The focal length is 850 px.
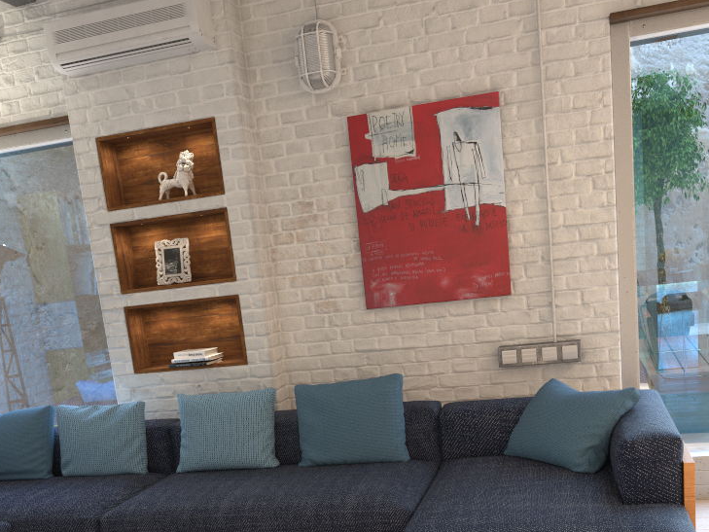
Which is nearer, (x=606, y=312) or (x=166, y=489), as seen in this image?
(x=166, y=489)

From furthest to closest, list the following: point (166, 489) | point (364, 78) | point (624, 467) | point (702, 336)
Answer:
1. point (364, 78)
2. point (702, 336)
3. point (166, 489)
4. point (624, 467)

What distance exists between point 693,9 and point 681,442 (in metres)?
2.12

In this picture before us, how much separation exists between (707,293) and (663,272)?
0.75 ft

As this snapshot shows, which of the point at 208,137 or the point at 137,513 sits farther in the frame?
the point at 208,137

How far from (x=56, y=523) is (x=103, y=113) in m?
2.17

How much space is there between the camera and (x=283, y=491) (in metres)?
3.55

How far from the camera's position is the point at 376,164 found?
448 cm

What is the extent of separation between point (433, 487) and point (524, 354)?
3.39ft

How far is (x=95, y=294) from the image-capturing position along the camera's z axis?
5.04m

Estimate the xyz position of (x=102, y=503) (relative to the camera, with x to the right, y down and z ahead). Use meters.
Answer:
(-1.17, 1.08, 3.78)

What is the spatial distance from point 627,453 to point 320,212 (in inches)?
85.2

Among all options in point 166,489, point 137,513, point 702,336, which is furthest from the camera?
point 702,336

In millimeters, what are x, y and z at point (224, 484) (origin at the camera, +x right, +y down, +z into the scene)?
(-600, 990, 3786)

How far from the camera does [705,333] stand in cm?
424

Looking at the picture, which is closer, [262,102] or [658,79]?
[658,79]

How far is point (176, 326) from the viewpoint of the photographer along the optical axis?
15.8 feet

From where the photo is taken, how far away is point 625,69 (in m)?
4.25

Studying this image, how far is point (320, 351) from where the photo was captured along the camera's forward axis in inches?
182

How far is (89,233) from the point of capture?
15.5 feet

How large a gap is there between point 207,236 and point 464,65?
1.57m

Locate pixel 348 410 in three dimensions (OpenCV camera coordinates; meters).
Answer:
(-0.03, 0.67, 3.96)

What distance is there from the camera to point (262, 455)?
13.2 ft
